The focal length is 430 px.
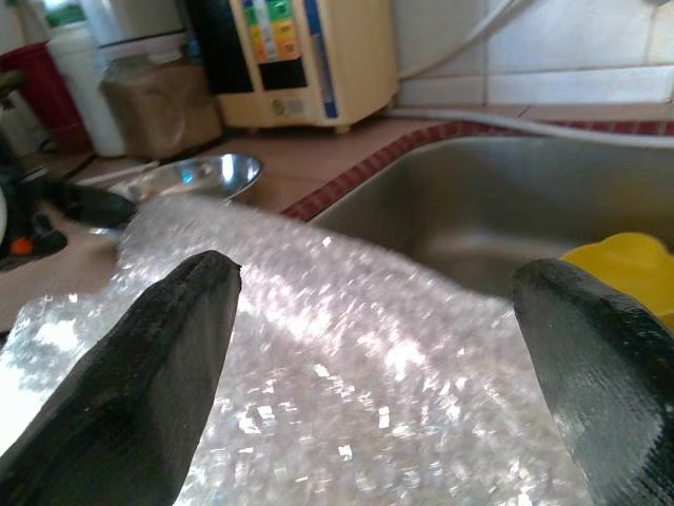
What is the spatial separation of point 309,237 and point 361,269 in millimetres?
39

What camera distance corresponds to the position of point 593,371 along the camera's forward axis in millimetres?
70

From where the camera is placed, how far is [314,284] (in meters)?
0.19

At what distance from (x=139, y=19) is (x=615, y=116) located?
1.761 ft

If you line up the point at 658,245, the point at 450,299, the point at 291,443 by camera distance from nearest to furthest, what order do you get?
the point at 291,443, the point at 450,299, the point at 658,245

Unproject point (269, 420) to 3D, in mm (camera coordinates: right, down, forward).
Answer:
(-22, 58, 142)

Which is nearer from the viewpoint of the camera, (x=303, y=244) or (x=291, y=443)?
(x=291, y=443)

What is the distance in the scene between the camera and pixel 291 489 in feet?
0.40

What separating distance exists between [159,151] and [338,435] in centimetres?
49.8

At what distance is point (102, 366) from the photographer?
0.06m

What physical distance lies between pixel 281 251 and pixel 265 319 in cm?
4.0

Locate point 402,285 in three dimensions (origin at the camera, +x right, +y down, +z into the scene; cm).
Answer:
(2.7, 1.5, 16.9)

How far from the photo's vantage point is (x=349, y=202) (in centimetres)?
39.9

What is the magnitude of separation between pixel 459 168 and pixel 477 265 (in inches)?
4.41

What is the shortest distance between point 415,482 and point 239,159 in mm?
363

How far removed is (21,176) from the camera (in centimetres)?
27.0

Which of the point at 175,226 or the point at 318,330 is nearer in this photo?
the point at 318,330

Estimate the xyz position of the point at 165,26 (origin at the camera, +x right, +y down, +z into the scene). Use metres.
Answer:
(-0.211, -0.277, 0.528)

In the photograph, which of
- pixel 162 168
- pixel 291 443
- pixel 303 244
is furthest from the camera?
pixel 162 168

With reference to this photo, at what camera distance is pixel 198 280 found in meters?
0.08

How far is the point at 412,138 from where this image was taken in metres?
0.48

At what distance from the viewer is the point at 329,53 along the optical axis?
44.4 cm
